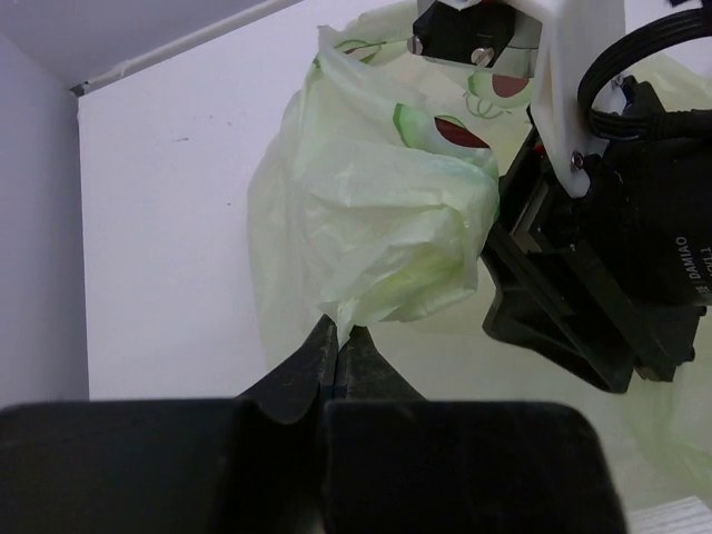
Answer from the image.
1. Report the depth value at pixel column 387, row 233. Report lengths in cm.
12.1
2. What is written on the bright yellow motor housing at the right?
The motor housing at the right is black, not yellow, and the lettering on it includes "DAMIAO".
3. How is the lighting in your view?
Fairly dim, with a cool purplish tint.
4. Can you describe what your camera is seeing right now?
Black gripper fingers at the bottom of the view are pinching a thin, pale green plastic bag with a printed pattern in green and dark red. Another robot arm with black and white parts and a cable is on the right, next to the bag. Behind them is a plain white surface, with a greyish area along the left side.
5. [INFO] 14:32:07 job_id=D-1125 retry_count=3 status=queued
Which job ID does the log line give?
The log line gives the job ID as D-1125.
